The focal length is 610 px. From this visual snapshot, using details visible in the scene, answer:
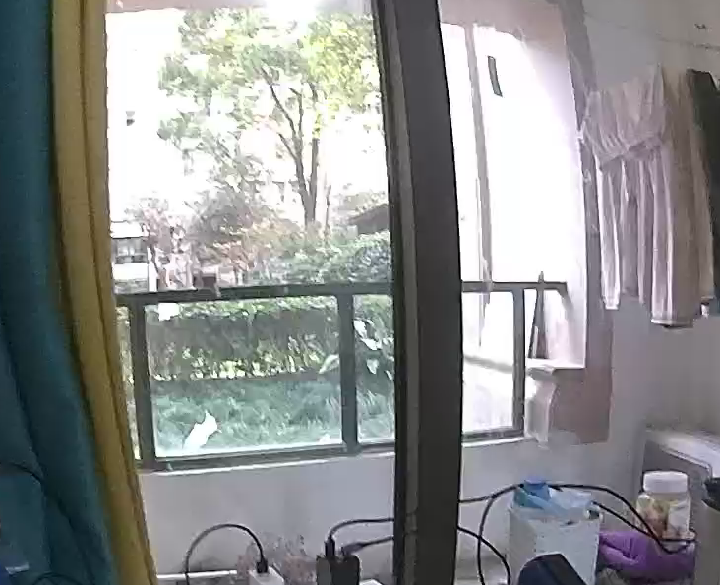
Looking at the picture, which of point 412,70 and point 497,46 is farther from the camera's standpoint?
point 497,46

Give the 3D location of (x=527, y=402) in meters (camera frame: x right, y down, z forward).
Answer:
(0.700, 0.432, 2.409)

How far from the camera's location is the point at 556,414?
2381 mm

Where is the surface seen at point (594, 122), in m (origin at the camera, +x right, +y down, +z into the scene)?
(0.783, -0.576, 1.852)

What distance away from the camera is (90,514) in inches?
21.78

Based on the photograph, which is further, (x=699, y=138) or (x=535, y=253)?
(x=535, y=253)

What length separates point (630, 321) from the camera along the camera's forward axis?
7.908 ft

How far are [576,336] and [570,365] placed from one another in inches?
4.70

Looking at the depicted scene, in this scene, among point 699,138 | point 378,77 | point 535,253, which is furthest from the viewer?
point 535,253

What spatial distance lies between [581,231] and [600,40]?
0.751 metres

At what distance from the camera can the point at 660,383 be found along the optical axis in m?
2.447

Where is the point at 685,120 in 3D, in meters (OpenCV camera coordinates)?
(0.954, -0.526, 1.539)

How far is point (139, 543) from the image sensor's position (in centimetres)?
57.7

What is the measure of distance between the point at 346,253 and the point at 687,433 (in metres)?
2.134

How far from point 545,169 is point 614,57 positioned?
537 millimetres

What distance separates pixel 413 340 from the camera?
0.752m

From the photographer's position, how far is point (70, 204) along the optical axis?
0.499 m

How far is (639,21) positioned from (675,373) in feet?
4.865

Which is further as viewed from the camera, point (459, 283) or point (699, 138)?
point (699, 138)

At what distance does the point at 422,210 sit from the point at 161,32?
0.434 meters

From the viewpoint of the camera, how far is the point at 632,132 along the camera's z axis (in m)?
1.667

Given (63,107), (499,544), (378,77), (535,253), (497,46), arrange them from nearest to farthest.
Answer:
(63,107) → (499,544) → (378,77) → (497,46) → (535,253)

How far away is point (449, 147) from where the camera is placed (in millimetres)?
754
